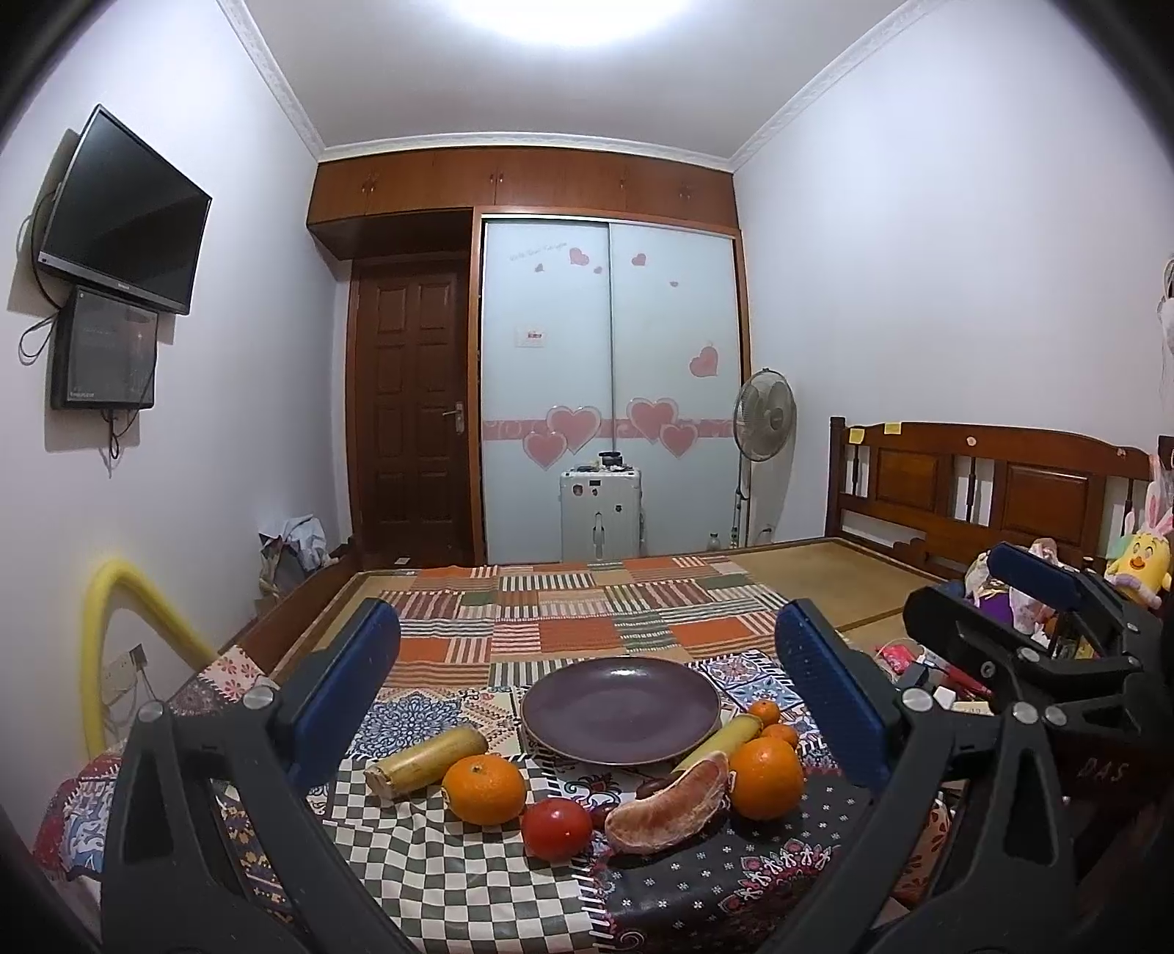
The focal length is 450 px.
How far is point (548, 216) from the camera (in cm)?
219.0
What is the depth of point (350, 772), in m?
0.294
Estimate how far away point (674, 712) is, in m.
0.404
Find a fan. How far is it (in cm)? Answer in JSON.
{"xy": [764, 409], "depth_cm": 195.6}
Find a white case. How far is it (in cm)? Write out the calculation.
Position in the image: (601, 501)
Edges: (561, 516), (640, 514)
Size in pixels = sqrt((640 - 561)^2 + (516 - 514)^2) = 79 px
Physical size: about 35.8 cm
Depth = focal length * physical size / size in pixels = 450 * 35.8 / 79 = 203.9 cm
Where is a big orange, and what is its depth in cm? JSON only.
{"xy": [768, 783], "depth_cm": 24.1}
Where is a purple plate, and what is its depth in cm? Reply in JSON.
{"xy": [621, 710], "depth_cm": 41.6}
